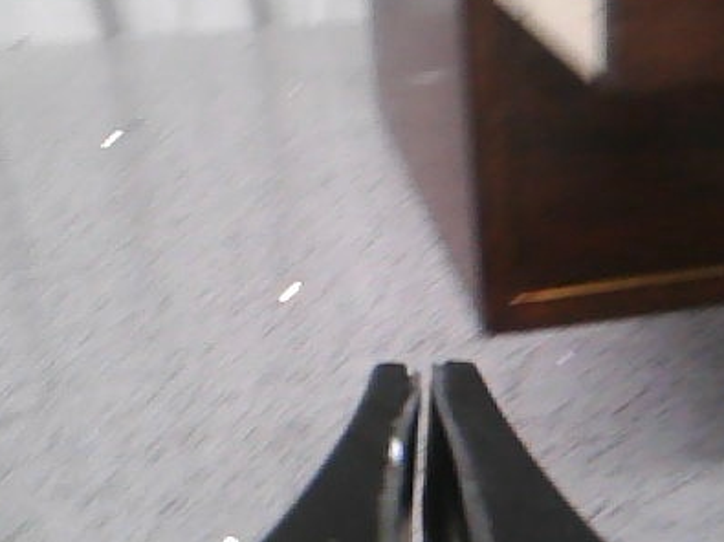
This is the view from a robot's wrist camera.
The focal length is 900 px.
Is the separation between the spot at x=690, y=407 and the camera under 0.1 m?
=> No.
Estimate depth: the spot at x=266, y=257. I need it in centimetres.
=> 38.3 cm.
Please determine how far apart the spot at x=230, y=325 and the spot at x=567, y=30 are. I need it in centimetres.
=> 18.7 cm.
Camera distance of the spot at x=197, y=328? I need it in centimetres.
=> 33.6 cm.
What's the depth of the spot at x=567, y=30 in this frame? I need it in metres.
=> 0.190 m.
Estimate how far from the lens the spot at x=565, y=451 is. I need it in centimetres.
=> 25.5 cm.
